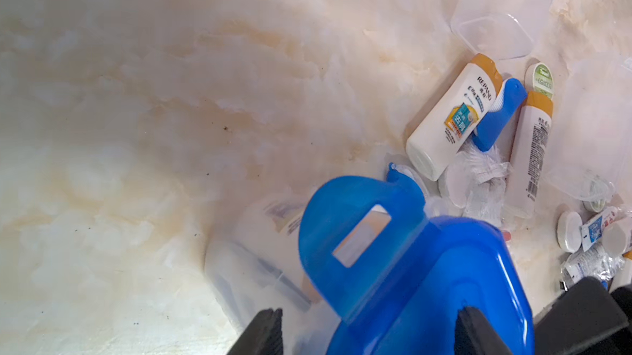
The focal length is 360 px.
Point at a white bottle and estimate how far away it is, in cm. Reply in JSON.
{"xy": [447, 127], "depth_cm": 28.4}
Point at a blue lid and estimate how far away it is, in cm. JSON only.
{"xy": [493, 123], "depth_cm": 33.8}
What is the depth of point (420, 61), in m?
0.302
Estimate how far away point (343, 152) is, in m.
0.253
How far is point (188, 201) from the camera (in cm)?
19.4
